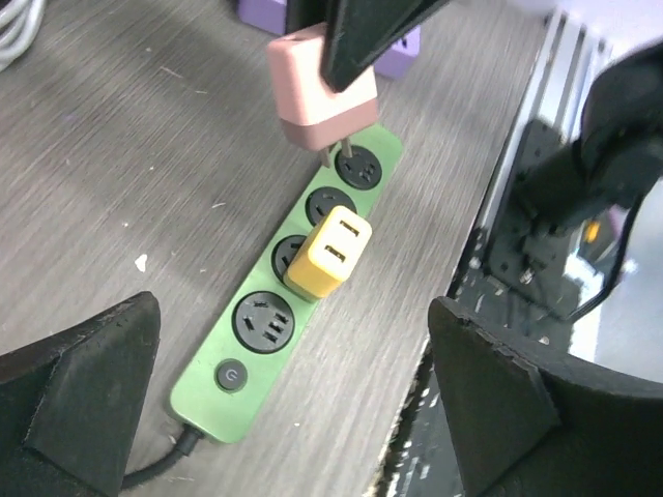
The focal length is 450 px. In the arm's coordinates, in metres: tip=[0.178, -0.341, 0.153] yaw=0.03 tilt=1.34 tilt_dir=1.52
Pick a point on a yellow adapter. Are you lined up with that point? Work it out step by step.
Yellow adapter: pixel (326, 259)
Going straight down, the gripper lands at: (231, 367)
Gap right in the image ≈ 0.036 m
Gap up in the image ≈ 0.048 m
Image right, in the arm's axes = (cos(yaw), sin(yaw)) = (cos(0.03), sin(0.03)) = (1.000, 0.030)
Image up, in the arm's axes = (-sin(yaw), cos(yaw)) = (-0.030, 1.000)
Move = gap right * image right + gap up * image up = 0.036 * (1.000, 0.030) + 0.048 * (-0.030, 1.000) = (0.035, 0.049) m
Target = tip + move = (0.178, -0.341) + (0.035, 0.049) = (0.213, -0.292) m
Length of the move = sqrt(0.035^2 + 0.049^2) = 0.060 m
Lined up (within 0.02 m)? 0.060 >= 0.02, so no
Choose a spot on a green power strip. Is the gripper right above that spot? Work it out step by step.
Green power strip: pixel (228, 377)
Going straight down, the gripper lands at: (231, 367)
Gap right in the image ≈ -0.002 m
Gap up in the image ≈ -0.005 m
Image right, in the arm's axes = (cos(yaw), sin(yaw)) = (cos(0.03), sin(0.03)) = (1.000, 0.030)
Image up, in the arm's axes = (-sin(yaw), cos(yaw)) = (-0.030, 1.000)
Move = gap right * image right + gap up * image up = -0.002 * (1.000, 0.030) + (-0.005) * (-0.030, 1.000) = (-0.002, -0.005) m
Target = tip + move = (0.178, -0.341) + (-0.002, -0.005) = (0.176, -0.346) m
Length of the move = sqrt((-0.002)^2 + (-0.005)^2) = 0.005 m
Lined up (within 0.02 m)? 0.005 < 0.02, so yes
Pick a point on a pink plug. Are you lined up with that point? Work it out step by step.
Pink plug: pixel (323, 114)
Going straight down, the gripper lands at: (231, 367)
Gap right in the image ≈ 0.012 m
Gap up in the image ≈ 0.084 m
Image right, in the arm's axes = (cos(yaw), sin(yaw)) = (cos(0.03), sin(0.03)) = (1.000, 0.030)
Image up, in the arm's axes = (-sin(yaw), cos(yaw)) = (-0.030, 1.000)
Move = gap right * image right + gap up * image up = 0.012 * (1.000, 0.030) + 0.084 * (-0.030, 1.000) = (0.009, 0.084) m
Target = tip + move = (0.178, -0.341) + (0.009, 0.084) = (0.187, -0.257) m
Length of the move = sqrt(0.009^2 + 0.084^2) = 0.084 m
Lined up (within 0.02 m)? 0.084 >= 0.02, so no
